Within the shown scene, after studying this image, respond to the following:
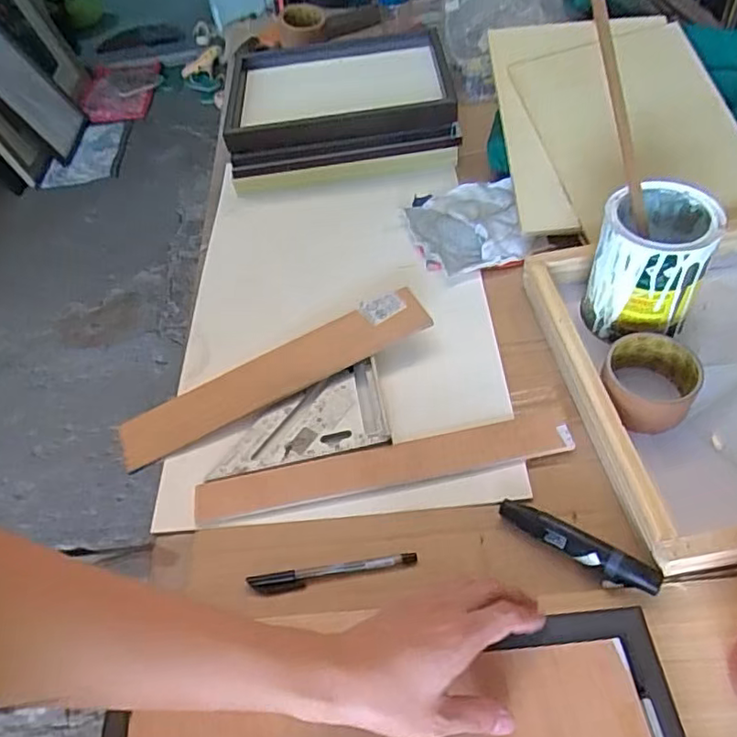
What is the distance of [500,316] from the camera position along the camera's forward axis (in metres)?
0.691

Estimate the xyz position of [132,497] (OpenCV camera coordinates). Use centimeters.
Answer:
(-58.3, 31.9, 150.5)

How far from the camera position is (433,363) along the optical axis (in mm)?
638

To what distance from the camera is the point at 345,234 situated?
32.36 inches

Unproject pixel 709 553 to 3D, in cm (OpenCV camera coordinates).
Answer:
(25.8, 14.0, 45.6)

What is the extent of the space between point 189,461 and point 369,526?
19.2 centimetres

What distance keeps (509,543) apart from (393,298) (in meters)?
0.290

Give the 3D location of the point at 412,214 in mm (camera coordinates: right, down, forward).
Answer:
(59, -206, 812)

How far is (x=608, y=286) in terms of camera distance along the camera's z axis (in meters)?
0.601

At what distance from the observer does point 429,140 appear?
851mm

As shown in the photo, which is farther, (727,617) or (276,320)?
(276,320)

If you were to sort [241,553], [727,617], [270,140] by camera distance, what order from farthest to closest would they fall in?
1. [270,140]
2. [241,553]
3. [727,617]

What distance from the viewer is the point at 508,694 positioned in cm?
42.1

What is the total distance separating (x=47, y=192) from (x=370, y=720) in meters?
2.660

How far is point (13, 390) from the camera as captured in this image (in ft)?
5.824

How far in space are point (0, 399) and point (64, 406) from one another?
0.693 feet

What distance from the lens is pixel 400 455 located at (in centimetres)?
57.6

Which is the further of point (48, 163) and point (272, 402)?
point (48, 163)

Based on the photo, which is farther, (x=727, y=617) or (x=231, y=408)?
(x=231, y=408)

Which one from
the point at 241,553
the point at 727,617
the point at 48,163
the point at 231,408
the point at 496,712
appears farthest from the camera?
the point at 48,163

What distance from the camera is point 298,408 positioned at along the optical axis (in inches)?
24.48

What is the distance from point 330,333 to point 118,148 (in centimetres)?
232.6

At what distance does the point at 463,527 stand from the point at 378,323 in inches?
9.41
